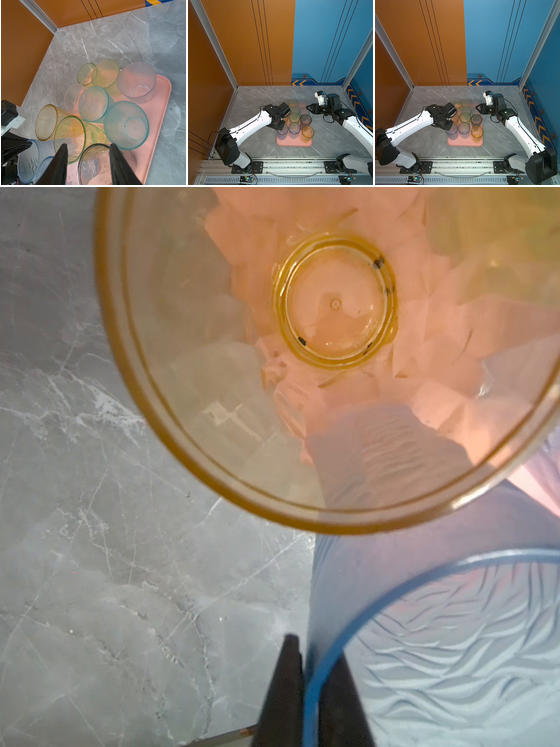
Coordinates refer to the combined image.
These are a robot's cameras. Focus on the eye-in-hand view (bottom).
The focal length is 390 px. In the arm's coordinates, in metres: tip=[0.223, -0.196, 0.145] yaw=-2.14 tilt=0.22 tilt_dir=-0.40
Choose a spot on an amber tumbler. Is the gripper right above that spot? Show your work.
Amber tumbler: at (356, 307)
Spot straight below the gripper: (322, 470)
Error right in the image ≈ 0.017 m
Error up in the image ≈ 0.083 m
Image right, in the arm's axes = (cos(yaw), sin(yaw)) = (cos(-2.14), sin(-2.14)) = (-0.539, -0.842)
Image up, in the arm's axes = (-sin(yaw), cos(yaw)) = (0.842, -0.539)
Move = error right × image right + error up × image up = 0.017 × (-0.539, -0.842) + 0.083 × (0.842, -0.539) = (0.061, -0.059) m
Goal = tip + move = (0.223, -0.196) + (0.061, -0.059) = (0.284, -0.255) m
Length of the move = √(0.061² + (-0.059)²) = 0.085 m
Lined up (within 0.02 m)? 0.085 ≥ 0.02, so no
